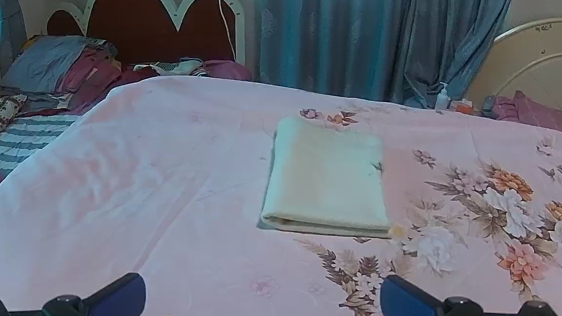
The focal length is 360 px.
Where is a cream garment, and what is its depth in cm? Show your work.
Pixel: (328, 178)
Edges: (269, 170), (382, 182)
Span in pixels = √((382 - 269)² + (182 - 170)²) = 114 px
Physical span ≈ 17.6 cm
Depth = focal length · physical span / span in pixels = 360 · 17.6 / 114 = 55.6 cm
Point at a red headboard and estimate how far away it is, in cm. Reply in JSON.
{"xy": [157, 17], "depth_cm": 188.0}
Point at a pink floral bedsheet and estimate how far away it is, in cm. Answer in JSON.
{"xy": [157, 202], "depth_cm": 53.2}
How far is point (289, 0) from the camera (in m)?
1.70
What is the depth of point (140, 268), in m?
0.42
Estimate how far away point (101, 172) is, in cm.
58.0
